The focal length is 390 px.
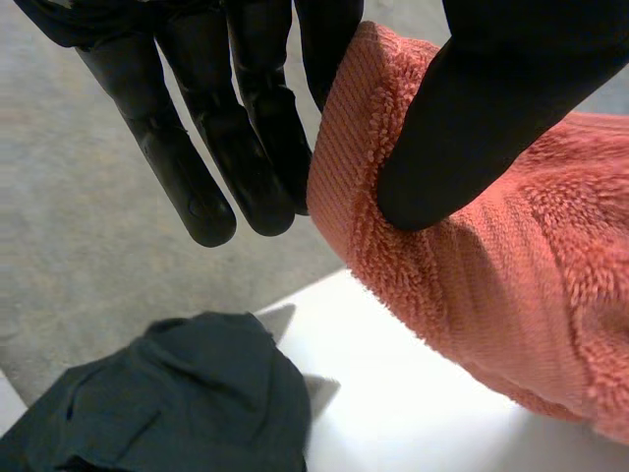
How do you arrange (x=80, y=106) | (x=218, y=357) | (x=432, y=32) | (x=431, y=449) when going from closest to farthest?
(x=431, y=449)
(x=218, y=357)
(x=80, y=106)
(x=432, y=32)

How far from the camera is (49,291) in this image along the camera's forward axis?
1.828 ft

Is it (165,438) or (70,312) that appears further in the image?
(70,312)

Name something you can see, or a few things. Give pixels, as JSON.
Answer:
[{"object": "orange towel", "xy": [511, 266]}]

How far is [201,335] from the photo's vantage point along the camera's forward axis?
39.7cm

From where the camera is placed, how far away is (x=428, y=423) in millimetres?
289

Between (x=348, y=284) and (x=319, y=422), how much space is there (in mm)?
313

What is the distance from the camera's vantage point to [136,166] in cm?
57.0

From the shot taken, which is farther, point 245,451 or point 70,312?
point 70,312

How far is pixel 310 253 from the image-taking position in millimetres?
684

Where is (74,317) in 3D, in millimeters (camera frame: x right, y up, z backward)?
(-362, -117, -574)

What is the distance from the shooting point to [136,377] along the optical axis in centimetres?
35.5

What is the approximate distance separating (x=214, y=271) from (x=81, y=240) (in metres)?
0.201

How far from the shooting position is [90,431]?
294mm

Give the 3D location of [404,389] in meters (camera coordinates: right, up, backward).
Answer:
(0.078, -0.132, -0.336)

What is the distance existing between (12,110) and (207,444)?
0.514 metres

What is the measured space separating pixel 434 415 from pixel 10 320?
1.919 ft

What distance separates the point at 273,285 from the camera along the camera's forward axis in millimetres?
680
